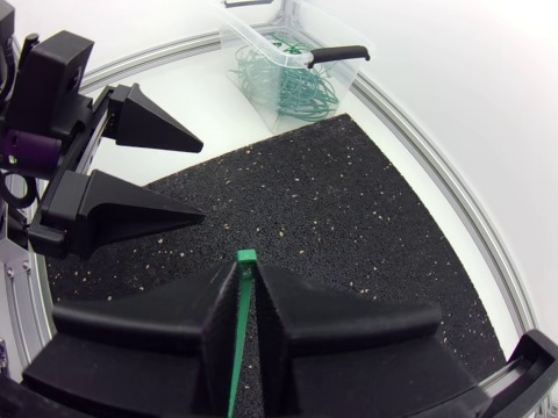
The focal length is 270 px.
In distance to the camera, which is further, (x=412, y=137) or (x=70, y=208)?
(x=412, y=137)

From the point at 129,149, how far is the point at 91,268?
21.7 centimetres

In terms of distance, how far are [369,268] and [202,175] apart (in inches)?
10.76

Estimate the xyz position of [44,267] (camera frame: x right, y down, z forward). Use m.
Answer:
(-0.335, 0.093, 0.264)

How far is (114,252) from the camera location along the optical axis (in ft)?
0.99

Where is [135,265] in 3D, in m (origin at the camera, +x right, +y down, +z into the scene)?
(-0.183, 0.076, 0.301)

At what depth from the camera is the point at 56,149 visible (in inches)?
4.35

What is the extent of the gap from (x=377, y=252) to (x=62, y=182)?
368mm

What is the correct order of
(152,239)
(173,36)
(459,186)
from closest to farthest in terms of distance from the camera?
(152,239), (459,186), (173,36)

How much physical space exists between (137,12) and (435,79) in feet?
2.12

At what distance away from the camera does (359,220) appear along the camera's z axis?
380 mm

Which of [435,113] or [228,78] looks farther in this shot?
[228,78]

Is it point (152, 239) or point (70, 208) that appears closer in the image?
point (70, 208)

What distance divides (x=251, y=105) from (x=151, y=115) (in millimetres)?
332

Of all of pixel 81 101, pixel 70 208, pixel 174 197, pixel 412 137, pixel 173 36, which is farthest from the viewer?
pixel 173 36

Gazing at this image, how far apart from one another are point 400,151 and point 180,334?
1.747ft

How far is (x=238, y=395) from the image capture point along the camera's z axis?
0.816 feet

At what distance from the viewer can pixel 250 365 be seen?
0.882 ft

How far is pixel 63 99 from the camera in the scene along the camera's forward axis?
0.10 meters

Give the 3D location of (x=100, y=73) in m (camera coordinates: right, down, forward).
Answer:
(-0.406, -0.313, 0.449)

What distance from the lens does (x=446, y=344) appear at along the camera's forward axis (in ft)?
0.99

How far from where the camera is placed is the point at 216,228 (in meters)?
0.34

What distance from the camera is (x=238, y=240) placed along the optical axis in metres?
0.34
